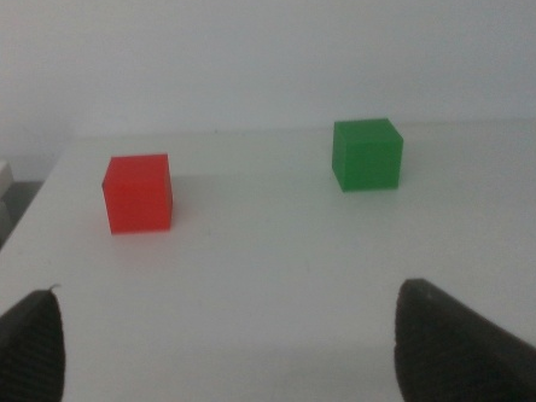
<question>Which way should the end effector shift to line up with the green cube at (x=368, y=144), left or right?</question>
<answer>right</answer>
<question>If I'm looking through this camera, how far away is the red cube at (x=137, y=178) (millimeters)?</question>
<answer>443</answer>
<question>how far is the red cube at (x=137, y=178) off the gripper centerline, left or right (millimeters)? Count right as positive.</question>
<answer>-64</answer>
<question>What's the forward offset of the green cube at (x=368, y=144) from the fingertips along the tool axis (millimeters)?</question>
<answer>352</answer>
